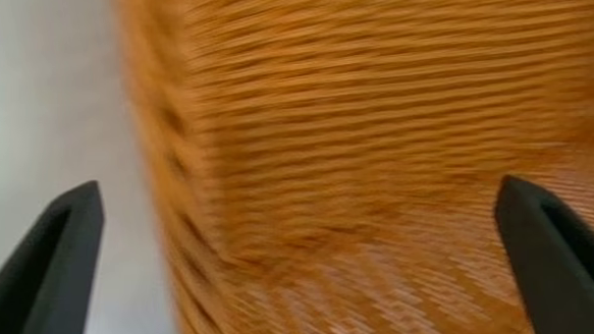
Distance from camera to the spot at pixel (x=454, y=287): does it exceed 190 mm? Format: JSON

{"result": true}

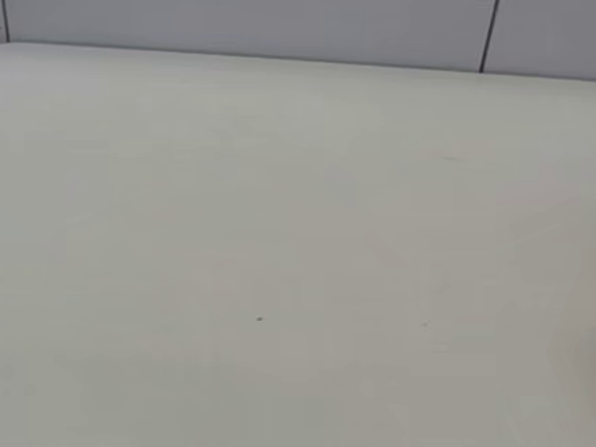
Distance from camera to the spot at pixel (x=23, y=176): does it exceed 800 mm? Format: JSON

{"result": false}

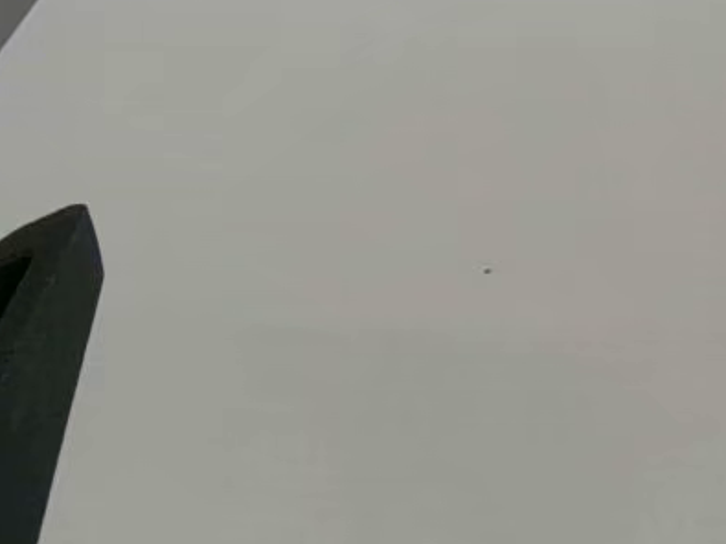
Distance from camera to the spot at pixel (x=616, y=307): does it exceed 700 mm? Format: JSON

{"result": false}

